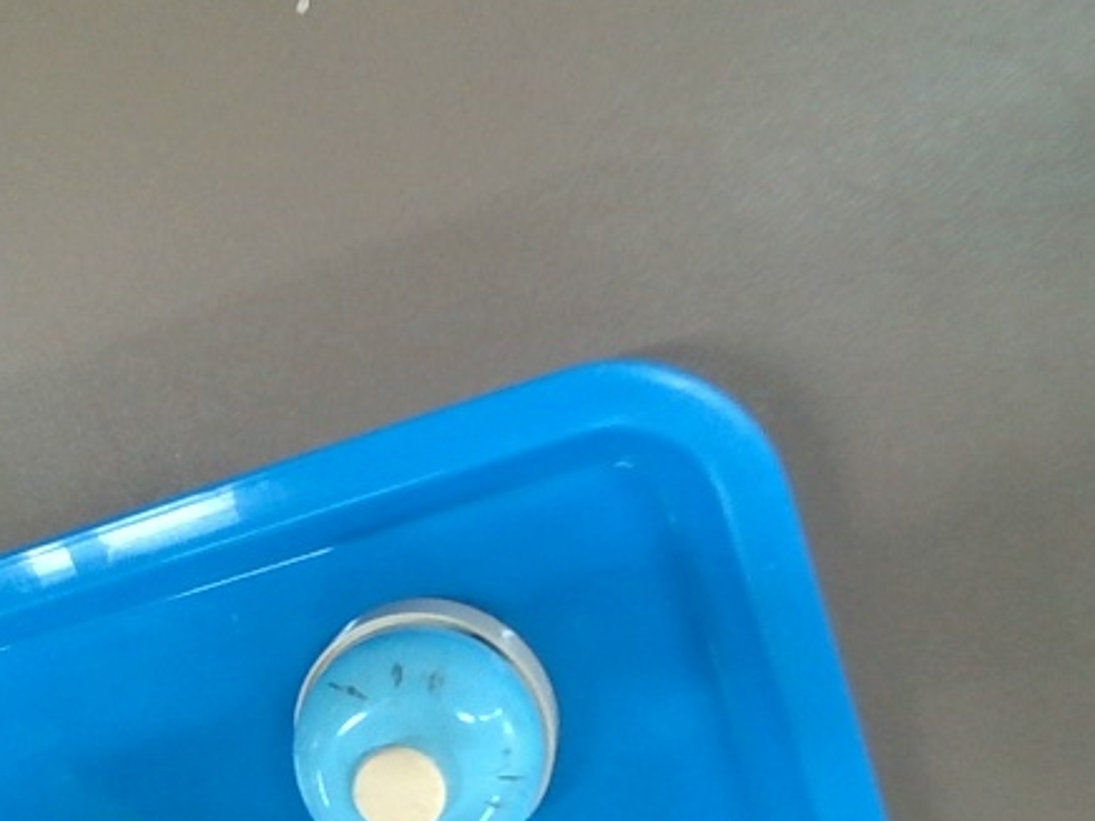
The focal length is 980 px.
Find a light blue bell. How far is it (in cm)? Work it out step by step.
Position in the image: (423, 736)
Opposite edges: (295, 739), (556, 739)
Size in the image = 556 − 295 = 261 px
Actual size ≈ 6.0 cm
Distance = focal length × actual size / size in the image = 980 × 6.0 / 261 = 22.5 cm
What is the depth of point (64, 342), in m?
0.25
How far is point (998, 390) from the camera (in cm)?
22.2
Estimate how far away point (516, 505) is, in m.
0.24
